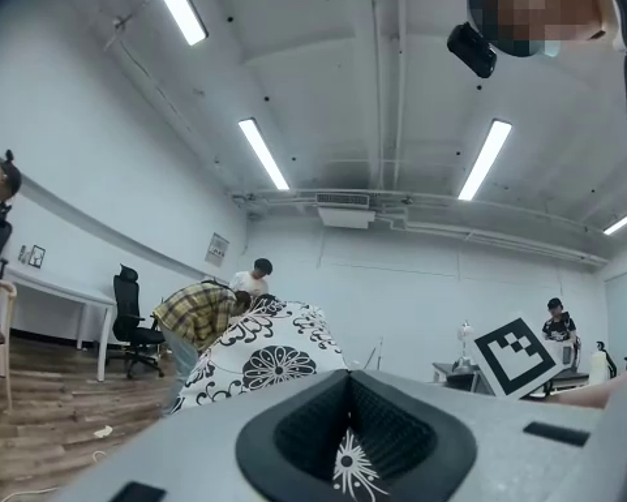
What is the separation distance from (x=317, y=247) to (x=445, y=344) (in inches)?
116.21

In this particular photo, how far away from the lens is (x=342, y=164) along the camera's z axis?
10.297 ft

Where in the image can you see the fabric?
[351,467]

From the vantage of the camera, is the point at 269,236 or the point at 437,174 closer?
the point at 437,174

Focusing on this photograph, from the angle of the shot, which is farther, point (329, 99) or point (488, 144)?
point (329, 99)

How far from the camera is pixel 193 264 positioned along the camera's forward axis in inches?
125.58

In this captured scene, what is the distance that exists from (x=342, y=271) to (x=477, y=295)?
253.2cm

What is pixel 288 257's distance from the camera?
3.99 meters

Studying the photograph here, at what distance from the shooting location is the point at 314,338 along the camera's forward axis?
0.919 ft

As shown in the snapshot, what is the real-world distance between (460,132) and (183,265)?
4.68 m

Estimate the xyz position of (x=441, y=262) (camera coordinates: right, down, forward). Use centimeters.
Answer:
(229.5, 16.9, 307.9)

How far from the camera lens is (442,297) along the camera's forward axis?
2.83 meters

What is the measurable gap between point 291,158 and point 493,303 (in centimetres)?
433.5

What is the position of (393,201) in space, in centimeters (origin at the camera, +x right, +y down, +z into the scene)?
(135.1, -89.1, 320.8)

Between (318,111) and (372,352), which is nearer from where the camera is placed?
(318,111)

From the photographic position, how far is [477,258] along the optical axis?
9.467 feet

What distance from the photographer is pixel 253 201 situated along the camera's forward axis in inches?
151.39

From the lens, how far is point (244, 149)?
3031 mm
